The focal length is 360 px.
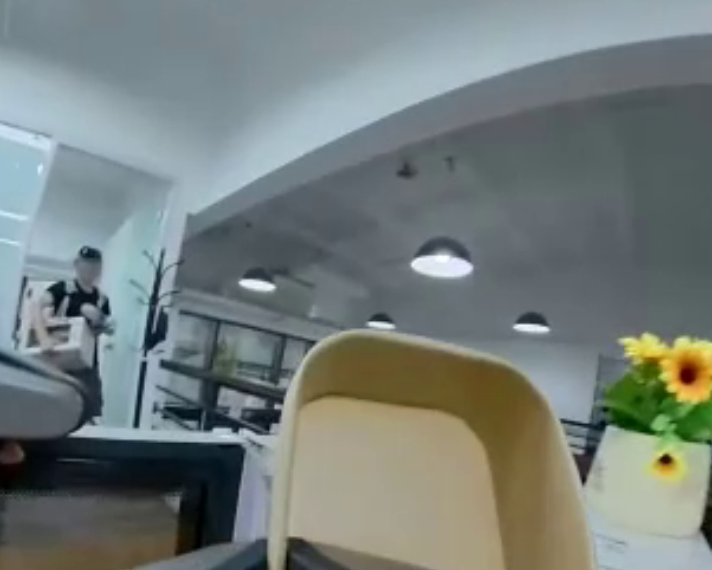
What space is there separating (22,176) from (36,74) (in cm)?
73.8

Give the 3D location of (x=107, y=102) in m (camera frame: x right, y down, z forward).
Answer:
(-1.693, -1.423, 2.180)

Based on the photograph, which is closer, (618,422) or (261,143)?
(618,422)

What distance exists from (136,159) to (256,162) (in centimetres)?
98.1

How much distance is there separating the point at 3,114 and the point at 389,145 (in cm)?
247.2

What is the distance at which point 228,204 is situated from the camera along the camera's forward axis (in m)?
2.424

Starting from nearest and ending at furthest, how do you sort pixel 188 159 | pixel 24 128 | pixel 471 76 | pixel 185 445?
pixel 185 445, pixel 471 76, pixel 24 128, pixel 188 159

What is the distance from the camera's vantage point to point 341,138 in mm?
1651

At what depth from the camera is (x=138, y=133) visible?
233.0 cm

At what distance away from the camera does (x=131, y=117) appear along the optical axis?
229.9 centimetres

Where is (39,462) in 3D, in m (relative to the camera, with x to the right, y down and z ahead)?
(-0.258, 0.134, 0.197)

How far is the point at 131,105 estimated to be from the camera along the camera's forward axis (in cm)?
229.8

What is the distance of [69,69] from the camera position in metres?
1.979

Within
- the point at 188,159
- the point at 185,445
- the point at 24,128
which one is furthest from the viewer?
the point at 188,159

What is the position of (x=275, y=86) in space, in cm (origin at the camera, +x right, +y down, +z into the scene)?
(-48.3, -134.1, 230.3)

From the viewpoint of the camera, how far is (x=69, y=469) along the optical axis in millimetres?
214

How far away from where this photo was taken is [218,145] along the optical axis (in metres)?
2.670

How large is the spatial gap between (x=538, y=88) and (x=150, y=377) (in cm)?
258.9

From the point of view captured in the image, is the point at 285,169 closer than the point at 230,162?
Yes

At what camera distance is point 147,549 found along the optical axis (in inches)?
10.04

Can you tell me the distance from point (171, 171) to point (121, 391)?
1.692 meters

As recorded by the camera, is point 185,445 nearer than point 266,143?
Yes

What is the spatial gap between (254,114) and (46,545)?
2.647 meters
